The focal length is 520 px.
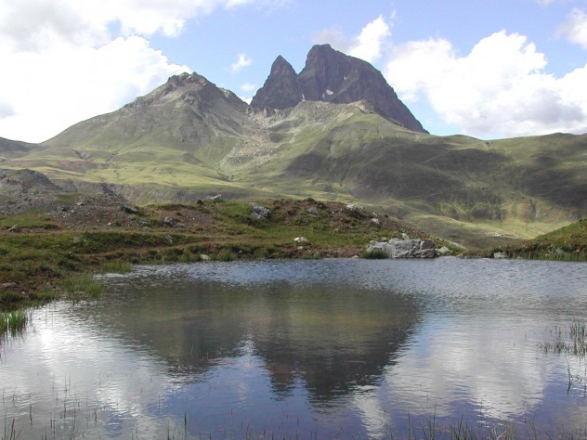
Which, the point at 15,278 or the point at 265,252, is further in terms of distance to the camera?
the point at 265,252

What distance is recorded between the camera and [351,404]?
18380mm

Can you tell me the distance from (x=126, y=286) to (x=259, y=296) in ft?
40.2

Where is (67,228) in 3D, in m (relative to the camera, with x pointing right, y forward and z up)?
(-29.13, 66.32, -1.16)

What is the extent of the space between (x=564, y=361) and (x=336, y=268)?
130 ft

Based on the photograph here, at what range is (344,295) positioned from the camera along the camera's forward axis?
42566 millimetres

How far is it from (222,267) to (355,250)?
985 inches

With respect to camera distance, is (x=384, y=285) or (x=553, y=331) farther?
(x=384, y=285)

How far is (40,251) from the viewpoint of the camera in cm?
4988

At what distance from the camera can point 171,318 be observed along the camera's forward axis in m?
33.0

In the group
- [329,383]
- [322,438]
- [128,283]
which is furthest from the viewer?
[128,283]

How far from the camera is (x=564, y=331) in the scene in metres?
28.9

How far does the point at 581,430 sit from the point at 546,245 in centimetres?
6080

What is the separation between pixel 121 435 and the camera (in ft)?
51.8

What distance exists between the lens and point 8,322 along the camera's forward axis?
93.1ft

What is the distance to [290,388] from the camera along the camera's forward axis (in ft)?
66.3

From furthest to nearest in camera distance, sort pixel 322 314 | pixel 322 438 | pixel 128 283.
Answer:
pixel 128 283, pixel 322 314, pixel 322 438

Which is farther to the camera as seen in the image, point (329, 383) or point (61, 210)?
point (61, 210)

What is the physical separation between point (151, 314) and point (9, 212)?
53.8 meters

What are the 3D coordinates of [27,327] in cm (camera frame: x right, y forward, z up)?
(-1521, 2941, -614)

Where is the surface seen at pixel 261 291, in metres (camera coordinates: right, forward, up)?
(-2.75, 44.43, -6.17)

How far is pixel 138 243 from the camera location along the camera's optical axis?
6682cm

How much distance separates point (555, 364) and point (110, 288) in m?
34.1
